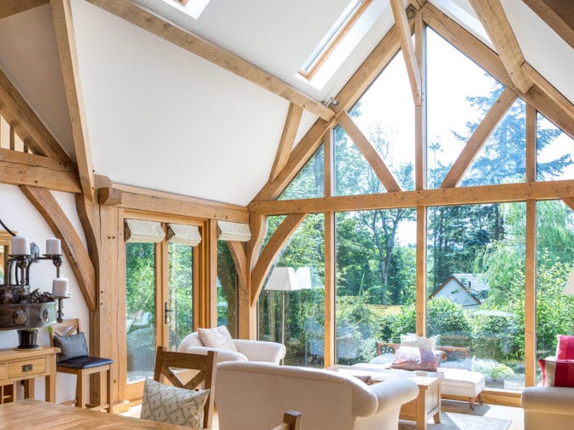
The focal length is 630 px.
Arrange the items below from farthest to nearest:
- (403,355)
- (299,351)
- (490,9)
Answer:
(299,351), (403,355), (490,9)

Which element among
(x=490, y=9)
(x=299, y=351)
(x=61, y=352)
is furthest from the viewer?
(x=299, y=351)

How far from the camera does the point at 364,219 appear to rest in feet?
26.7

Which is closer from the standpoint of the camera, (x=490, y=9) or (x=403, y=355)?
(x=490, y=9)

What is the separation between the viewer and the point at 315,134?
27.8 ft

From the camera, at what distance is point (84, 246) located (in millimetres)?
6185

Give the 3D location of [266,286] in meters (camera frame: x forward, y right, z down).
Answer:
(8.46, -0.28, 0.96)

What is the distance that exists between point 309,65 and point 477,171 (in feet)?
7.64

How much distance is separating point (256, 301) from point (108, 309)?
2782mm

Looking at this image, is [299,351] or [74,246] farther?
[299,351]

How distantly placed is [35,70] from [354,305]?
4.75 m

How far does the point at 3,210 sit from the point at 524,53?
471 centimetres

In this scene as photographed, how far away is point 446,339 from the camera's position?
7.40 metres

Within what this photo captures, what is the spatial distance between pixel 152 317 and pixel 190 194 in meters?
1.58

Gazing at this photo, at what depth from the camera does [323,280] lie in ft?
27.4

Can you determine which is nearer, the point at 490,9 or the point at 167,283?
the point at 490,9

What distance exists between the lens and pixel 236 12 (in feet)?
19.3

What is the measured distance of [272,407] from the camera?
4466mm

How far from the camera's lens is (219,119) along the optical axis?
6978 mm

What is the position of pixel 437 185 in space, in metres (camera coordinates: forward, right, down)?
(7.65, 1.80, -0.35)

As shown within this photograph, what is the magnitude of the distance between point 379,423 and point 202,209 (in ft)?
13.2

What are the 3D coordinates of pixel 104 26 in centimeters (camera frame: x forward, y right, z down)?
(519, -151, -156)

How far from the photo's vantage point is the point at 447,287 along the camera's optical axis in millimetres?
7464
